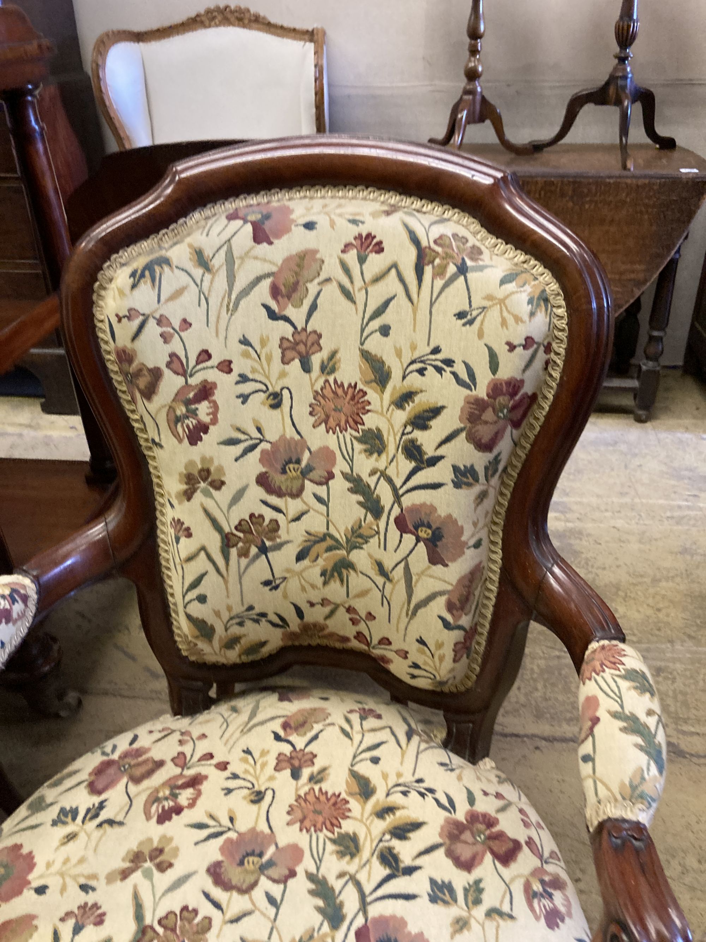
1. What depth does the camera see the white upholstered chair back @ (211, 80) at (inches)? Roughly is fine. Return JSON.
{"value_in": 82}
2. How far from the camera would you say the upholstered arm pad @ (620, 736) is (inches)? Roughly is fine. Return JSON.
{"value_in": 27}
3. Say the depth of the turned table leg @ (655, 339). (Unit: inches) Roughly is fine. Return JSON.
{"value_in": 81}
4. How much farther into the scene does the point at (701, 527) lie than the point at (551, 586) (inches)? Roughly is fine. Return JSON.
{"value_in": 36}
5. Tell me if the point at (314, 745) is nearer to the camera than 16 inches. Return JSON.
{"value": false}
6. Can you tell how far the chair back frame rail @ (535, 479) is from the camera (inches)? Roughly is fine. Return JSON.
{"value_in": 32}
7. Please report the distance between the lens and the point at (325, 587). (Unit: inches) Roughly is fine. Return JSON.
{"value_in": 35}
